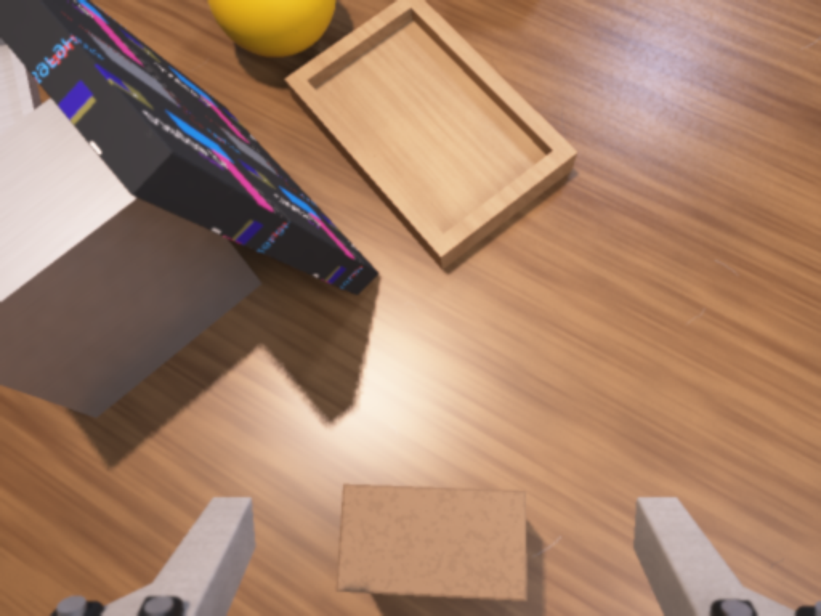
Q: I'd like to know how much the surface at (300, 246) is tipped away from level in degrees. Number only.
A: 90
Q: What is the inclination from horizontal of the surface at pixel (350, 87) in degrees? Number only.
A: 0
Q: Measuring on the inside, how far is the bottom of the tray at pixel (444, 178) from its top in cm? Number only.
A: 0.9
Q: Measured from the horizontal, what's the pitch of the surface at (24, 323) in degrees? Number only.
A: 90
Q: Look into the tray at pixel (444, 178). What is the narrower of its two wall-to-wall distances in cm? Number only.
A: 6.9
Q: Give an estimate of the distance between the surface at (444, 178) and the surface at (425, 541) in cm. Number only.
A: 18.5
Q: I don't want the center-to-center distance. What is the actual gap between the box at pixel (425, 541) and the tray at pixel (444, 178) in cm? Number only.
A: 10.9
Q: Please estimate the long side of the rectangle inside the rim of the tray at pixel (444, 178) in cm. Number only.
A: 11.3
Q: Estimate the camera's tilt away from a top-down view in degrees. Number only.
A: 18
